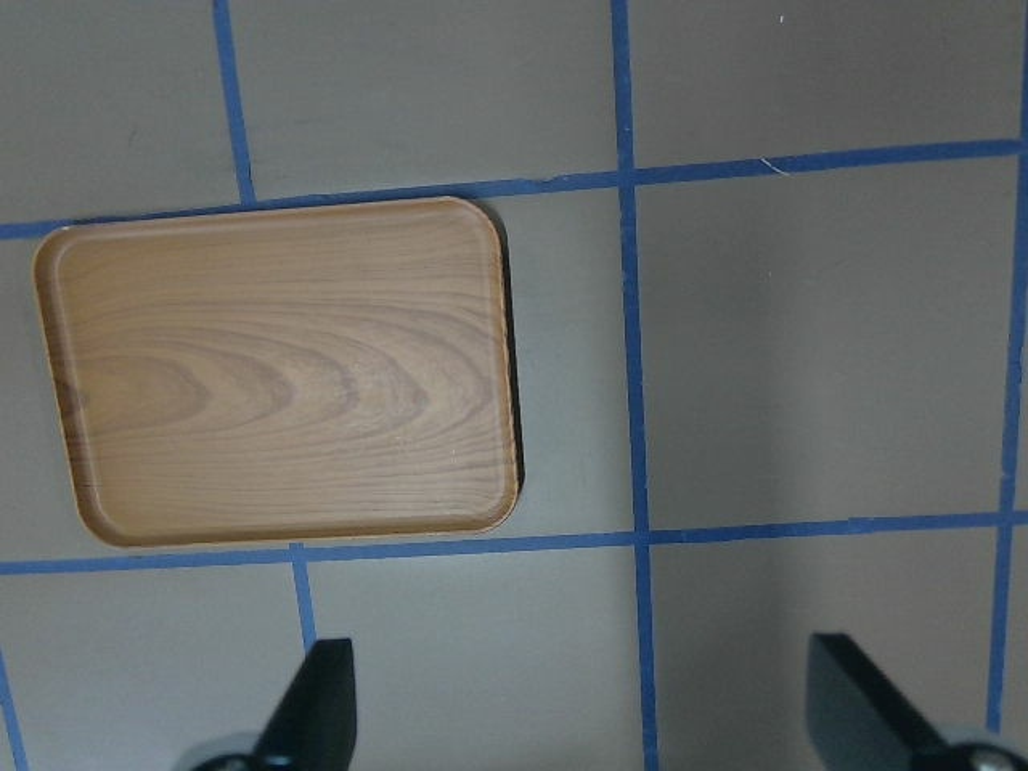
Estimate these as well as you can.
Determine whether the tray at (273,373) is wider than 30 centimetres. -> No.
